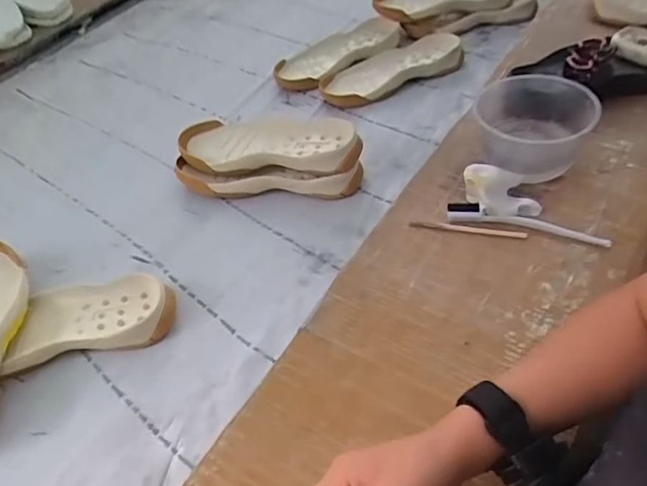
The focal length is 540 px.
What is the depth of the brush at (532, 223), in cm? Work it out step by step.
Opposite edges: (447, 213), (609, 240)
Physical size across the line of sight ≈ 18.1 cm
Apparent size = sqrt((609 - 447)^2 + (240 - 213)^2) = 164 px
Distance = focal length * physical size / apparent size = 540 * 18.1 / 164 = 59.6 cm
